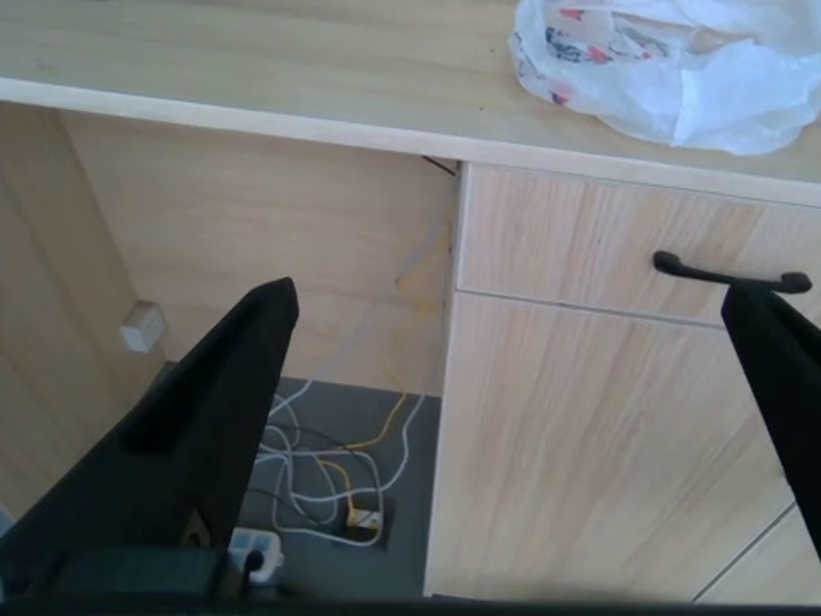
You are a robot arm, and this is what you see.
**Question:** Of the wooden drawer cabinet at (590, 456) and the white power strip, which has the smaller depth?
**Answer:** The wooden drawer cabinet

